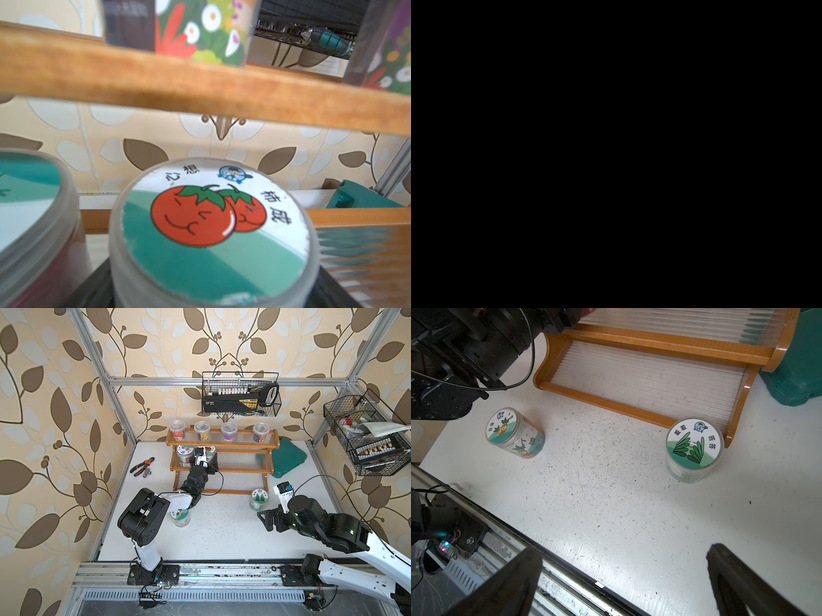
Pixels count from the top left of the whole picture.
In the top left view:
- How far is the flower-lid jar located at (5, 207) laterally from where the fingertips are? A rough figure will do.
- 0.07 m left
